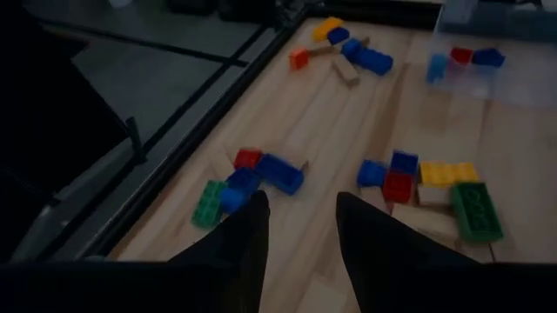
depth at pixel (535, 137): 0.38 meters.
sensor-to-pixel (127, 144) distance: 1.74 meters.
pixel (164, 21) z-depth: 2.73 meters.
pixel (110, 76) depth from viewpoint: 2.26 meters.
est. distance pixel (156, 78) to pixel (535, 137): 2.27 meters.
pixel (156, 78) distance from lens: 2.15 meters.
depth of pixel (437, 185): 0.34 meters.
